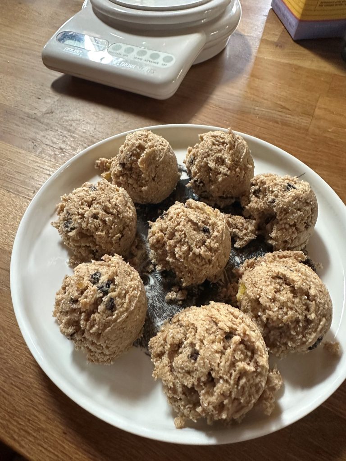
- the scale control panel at column 111, row 50 estimated length (cm): 11.3
- the scale display screen at column 82, row 41 end-to-end length (cm): 5.0
